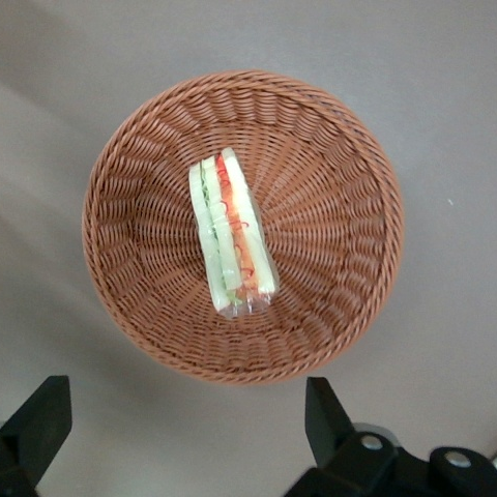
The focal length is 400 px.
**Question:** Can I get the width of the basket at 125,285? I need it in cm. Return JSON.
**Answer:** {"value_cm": 29.0}

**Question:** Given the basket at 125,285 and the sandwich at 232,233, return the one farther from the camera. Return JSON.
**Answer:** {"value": "basket"}

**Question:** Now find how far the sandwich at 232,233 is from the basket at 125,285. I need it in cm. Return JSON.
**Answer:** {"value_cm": 14.5}

